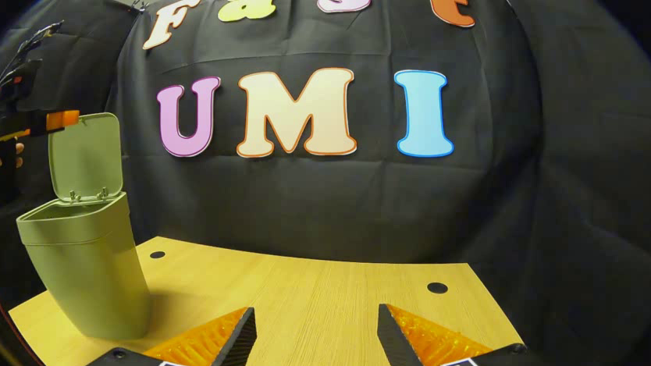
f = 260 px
[request] How far away from the viewer does the spot at column 106, row 189 sit? Measure in cm.
[reply] Estimated at 35.6 cm.
[request] distance from camera to the spot at column 167, row 163? Measure in cm.
[reply] Roughly 77.4 cm.
[request] distance from camera to the spot at column 332, row 79? Measure in cm.
[reply] About 68.4 cm.
[request] So is the spot at column 481, row 252 further from the camera than 90 cm, would you say?
[reply] no
[request] How far is the spot at column 215, row 252 from me, looking through this camera? Measure in cm.
[reply] I'd estimate 68.7 cm.
[request] Camera distance of the spot at column 438, row 90? Measure in cm.
[reply] 63.8 cm from the camera.
